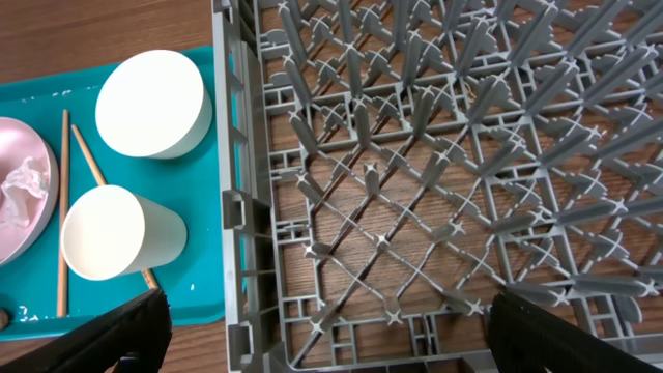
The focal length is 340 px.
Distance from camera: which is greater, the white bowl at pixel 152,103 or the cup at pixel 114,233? white bowl
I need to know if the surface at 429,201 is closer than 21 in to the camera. yes
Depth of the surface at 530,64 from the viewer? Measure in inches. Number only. 13.3
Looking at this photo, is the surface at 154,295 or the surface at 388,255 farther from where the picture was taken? surface at 388,255
